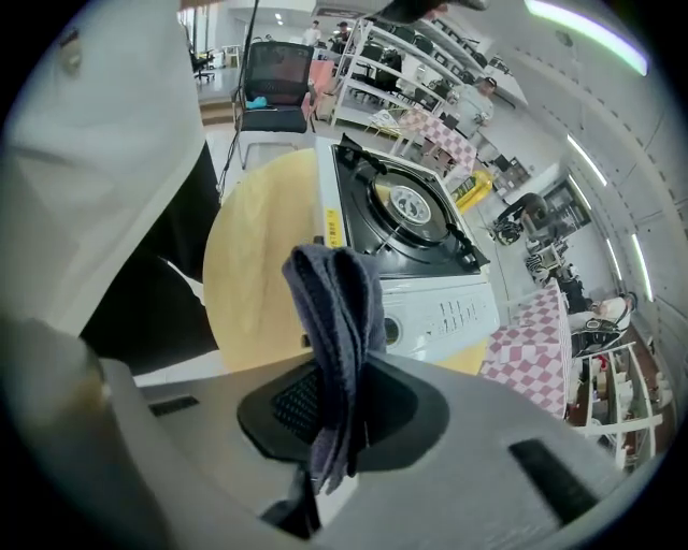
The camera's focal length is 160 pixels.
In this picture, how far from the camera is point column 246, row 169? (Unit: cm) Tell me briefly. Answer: The distance from the camera to point column 246, row 169 is 112.4 centimetres.
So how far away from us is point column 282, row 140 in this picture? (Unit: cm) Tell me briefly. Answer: The distance between the lens and point column 282, row 140 is 139.2 centimetres.
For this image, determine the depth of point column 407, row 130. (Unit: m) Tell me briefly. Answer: In camera coordinates, point column 407, row 130 has a depth of 1.411 metres.
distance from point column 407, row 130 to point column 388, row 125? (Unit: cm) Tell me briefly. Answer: Point column 407, row 130 and point column 388, row 125 are 29.0 centimetres apart.
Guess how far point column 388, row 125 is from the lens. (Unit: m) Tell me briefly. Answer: The depth of point column 388, row 125 is 1.301 metres.
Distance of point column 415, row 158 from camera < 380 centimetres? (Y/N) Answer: Y.
